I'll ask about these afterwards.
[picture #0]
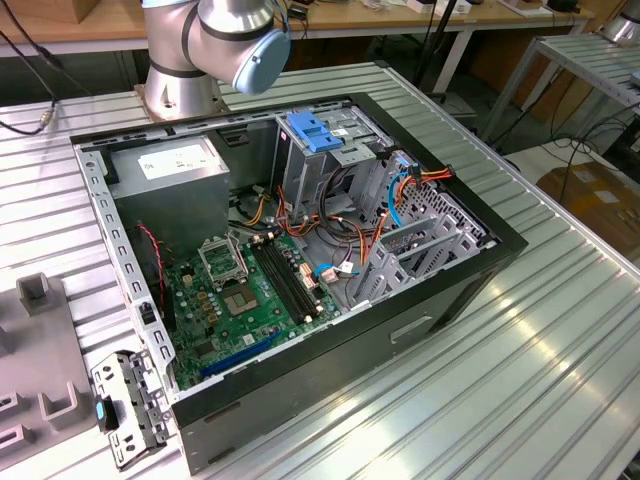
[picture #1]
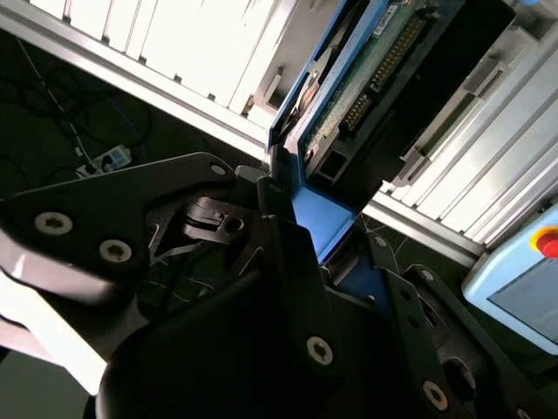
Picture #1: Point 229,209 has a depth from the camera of 10.8 cm.
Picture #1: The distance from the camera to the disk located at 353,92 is 12.5 cm.
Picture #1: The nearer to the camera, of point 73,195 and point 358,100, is point 73,195.
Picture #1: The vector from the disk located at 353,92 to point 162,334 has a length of 10.2 cm.
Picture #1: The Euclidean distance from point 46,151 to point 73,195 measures 150.3 cm.
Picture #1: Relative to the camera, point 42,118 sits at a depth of 124.6 cm.
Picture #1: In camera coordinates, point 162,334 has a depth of 6.2 cm.
